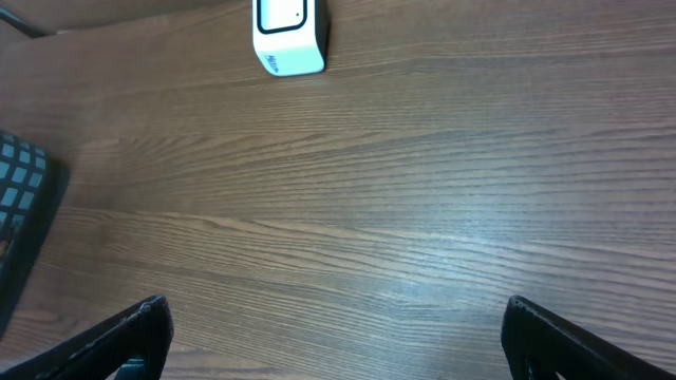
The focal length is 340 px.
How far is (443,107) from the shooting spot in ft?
1.33

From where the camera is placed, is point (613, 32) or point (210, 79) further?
point (210, 79)

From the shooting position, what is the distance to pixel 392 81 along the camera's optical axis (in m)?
0.44

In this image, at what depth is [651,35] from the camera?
1.163 feet

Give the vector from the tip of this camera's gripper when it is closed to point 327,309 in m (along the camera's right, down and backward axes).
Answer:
(-0.007, 0.099, -0.284)

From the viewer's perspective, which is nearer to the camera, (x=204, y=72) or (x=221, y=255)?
(x=221, y=255)

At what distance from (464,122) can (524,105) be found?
65 mm

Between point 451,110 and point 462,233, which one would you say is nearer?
point 462,233

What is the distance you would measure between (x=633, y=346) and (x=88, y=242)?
26.89 inches

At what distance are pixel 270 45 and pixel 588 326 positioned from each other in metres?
0.46

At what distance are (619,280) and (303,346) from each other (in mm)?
311

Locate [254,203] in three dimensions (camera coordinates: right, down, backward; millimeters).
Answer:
(-106, 19, -450)

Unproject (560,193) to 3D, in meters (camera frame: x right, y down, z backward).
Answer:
(0.224, 0.005, -0.338)

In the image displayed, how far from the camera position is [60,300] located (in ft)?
1.68

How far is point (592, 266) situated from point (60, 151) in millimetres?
811

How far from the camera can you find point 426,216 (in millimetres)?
374

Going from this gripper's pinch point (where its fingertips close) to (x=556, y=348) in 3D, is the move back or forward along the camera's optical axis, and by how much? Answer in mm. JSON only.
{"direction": "back", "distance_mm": 23}

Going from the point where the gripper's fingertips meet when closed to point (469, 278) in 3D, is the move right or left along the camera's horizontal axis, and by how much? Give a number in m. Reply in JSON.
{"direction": "right", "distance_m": 0.135}

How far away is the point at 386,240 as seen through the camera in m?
0.38

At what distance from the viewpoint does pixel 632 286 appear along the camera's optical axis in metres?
0.30

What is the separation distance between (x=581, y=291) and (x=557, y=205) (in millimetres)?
82

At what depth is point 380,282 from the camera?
14.53 inches

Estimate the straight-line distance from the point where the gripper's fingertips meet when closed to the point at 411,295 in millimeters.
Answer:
283

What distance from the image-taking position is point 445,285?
347 mm

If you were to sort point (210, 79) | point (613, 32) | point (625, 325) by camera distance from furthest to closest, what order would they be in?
point (210, 79), point (613, 32), point (625, 325)

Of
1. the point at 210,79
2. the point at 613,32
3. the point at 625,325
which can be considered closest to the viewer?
the point at 625,325

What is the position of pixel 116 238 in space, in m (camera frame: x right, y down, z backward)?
(-0.329, 0.075, -0.513)
